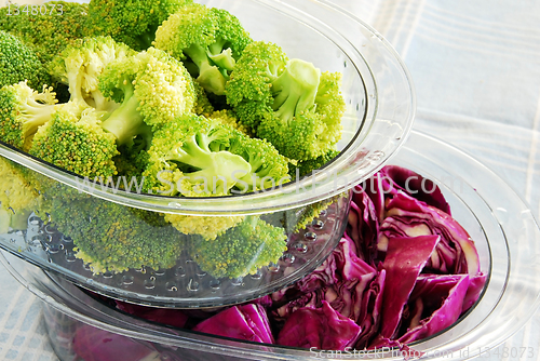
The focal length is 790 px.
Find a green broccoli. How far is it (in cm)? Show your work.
Location: (210, 160)
Edges: (150, 156), (286, 165)
Apparent size = sqrt((286 - 150)^2 + (165 - 156)^2) = 136 px
Physical size: about 6.5 cm
Depth = focal length * physical size / apparent size = 790 * 6.5 / 136 = 37.8 cm
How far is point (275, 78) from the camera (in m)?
0.41
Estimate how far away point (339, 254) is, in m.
0.45
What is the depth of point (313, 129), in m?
0.40
